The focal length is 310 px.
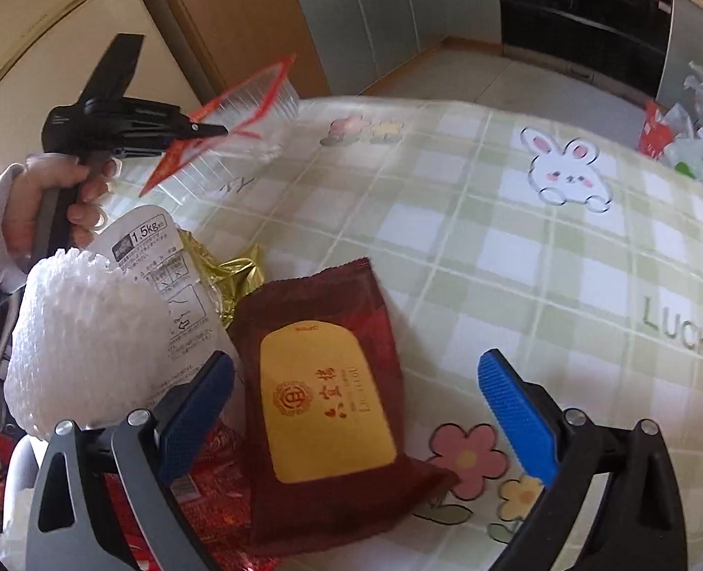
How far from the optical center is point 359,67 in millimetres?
975

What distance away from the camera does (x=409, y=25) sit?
1016 millimetres

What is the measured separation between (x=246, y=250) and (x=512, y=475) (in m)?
0.219

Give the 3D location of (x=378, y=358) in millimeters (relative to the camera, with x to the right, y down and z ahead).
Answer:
(13, 35, 143)

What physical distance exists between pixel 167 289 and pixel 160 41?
701 mm

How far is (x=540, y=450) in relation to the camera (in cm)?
6.3

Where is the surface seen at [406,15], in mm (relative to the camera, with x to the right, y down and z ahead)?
(243, -1221, 964)

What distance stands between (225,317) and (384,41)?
132.5 centimetres

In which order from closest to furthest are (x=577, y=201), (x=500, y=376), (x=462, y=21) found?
(x=500, y=376) < (x=577, y=201) < (x=462, y=21)

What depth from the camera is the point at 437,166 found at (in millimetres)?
211

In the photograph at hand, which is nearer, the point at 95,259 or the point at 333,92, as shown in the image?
the point at 95,259

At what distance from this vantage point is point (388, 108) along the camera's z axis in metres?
0.266

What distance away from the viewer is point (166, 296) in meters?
0.127

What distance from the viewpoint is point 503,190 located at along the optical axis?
0.186 metres

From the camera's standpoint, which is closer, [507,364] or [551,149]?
[507,364]

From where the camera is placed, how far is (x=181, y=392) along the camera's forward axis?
0.270ft

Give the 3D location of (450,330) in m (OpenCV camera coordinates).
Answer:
(0.051, 0.024, 0.152)

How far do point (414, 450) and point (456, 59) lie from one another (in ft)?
5.733

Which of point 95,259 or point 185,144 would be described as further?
point 185,144

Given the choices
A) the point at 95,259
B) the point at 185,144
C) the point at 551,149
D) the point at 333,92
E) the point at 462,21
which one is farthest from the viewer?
the point at 462,21

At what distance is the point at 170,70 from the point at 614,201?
81.8 cm

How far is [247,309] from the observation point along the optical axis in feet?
0.590

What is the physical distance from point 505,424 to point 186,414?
10.0cm
